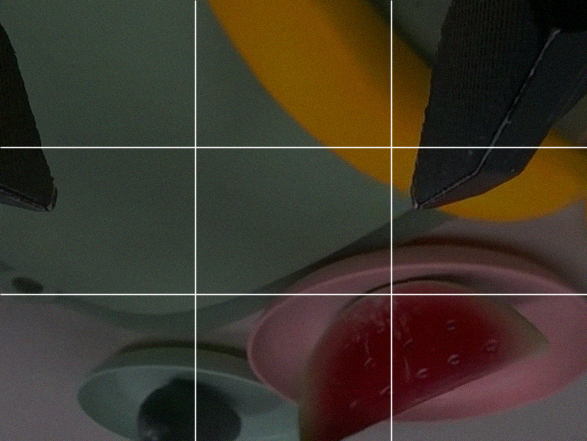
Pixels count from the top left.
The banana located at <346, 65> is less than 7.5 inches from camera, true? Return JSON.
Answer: {"answer": true}
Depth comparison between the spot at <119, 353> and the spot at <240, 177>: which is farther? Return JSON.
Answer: {"answer": "spot at <119, 353>"}
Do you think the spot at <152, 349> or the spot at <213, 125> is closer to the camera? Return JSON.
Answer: {"answer": "spot at <213, 125>"}
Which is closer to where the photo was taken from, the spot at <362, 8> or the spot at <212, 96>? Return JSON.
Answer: {"answer": "spot at <362, 8>"}
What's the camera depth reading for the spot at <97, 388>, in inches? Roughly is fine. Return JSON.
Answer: {"answer_in": 16}
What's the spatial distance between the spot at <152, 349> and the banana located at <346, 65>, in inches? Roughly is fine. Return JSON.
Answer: {"answer_in": 10}
